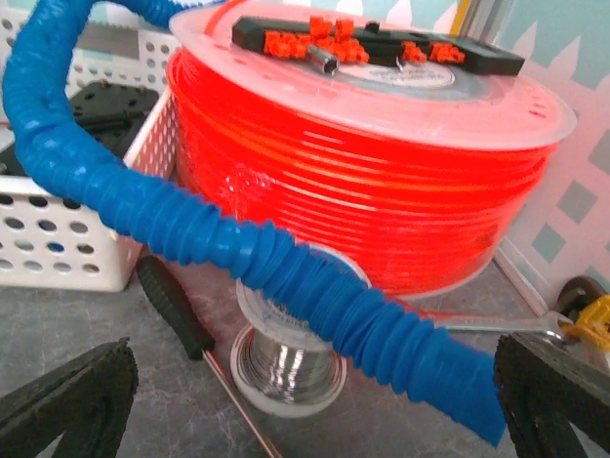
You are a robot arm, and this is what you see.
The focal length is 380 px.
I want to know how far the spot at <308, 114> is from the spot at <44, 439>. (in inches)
6.3in
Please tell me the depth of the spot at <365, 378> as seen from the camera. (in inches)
8.2in
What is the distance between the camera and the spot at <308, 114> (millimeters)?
187mm
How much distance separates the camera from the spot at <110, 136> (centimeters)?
30.6cm
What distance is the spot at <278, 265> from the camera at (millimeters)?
136mm
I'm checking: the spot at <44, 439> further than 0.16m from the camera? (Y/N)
N
